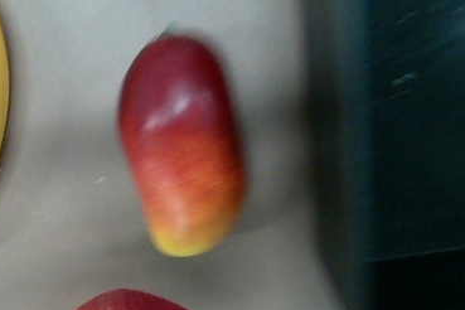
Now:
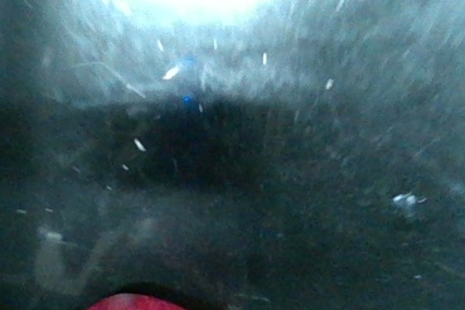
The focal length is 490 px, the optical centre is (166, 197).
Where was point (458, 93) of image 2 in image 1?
out of view
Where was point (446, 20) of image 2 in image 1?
out of view
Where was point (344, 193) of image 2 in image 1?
out of view
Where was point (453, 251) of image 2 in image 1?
out of view
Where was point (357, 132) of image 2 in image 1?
out of view
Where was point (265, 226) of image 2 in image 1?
out of view
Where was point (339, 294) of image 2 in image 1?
out of view
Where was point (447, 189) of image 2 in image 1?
out of view
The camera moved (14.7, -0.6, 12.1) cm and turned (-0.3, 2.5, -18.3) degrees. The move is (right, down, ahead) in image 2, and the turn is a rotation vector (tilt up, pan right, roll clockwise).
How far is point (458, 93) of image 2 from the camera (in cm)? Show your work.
In image 1: out of view, so can't triangulate
Estimated depth ≈ 15.4 cm
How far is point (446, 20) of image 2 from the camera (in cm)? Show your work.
In image 1: out of view, so can't triangulate
Estimated depth ≈ 14.7 cm
